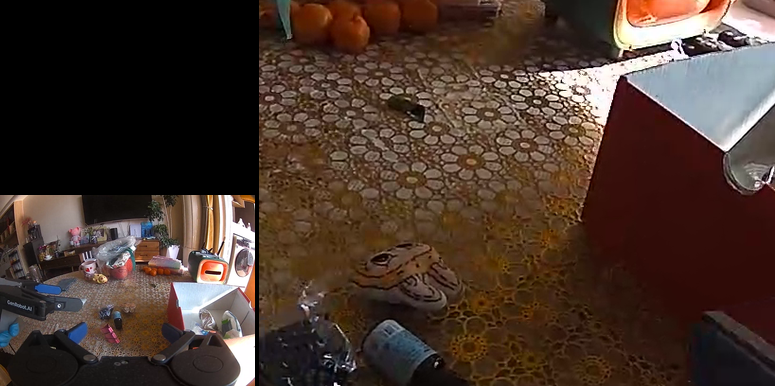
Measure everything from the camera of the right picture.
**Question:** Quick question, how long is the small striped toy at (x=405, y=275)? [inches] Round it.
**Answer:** 2 inches.

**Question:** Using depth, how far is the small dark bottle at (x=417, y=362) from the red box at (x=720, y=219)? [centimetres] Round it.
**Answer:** 18 centimetres.

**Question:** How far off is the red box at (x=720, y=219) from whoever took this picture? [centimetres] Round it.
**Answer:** 36 centimetres.

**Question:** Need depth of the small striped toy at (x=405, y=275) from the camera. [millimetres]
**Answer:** 371 millimetres.

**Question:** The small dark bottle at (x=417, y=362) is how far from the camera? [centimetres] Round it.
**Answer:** 33 centimetres.

